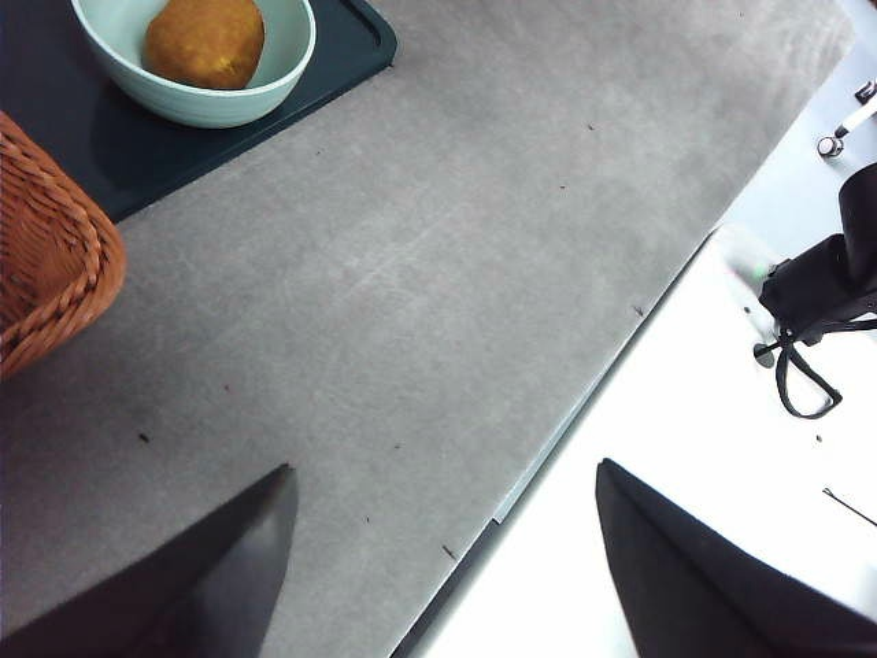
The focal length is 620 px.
wrist cam: the orange-brown fruit above or below the jaws' center line, how far up 9.7 centimeters
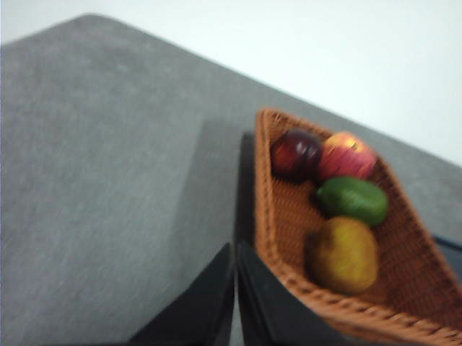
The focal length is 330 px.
wrist cam: the wicker basket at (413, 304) above or below the jaws' center line, how far down 14.8 centimeters
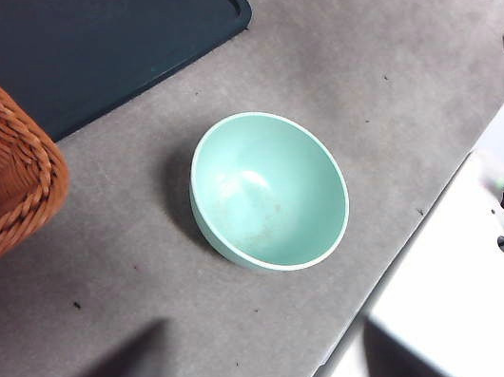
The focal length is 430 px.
wrist cam: the basket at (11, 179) above or below the jaws' center line, how far up 0.7 centimeters
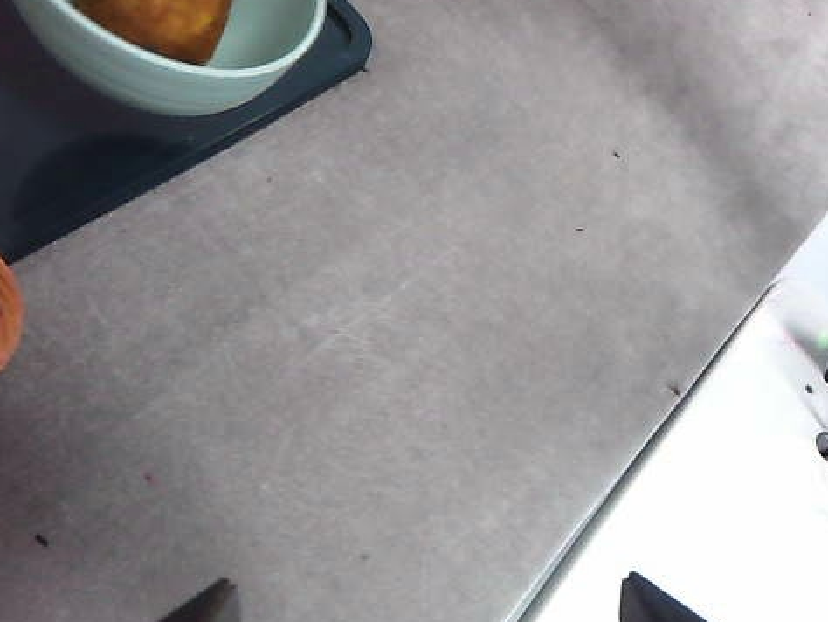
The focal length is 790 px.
wrist cam: the pale teal bowl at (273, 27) above or below the jaws' center line, how far up 10.5 centimeters
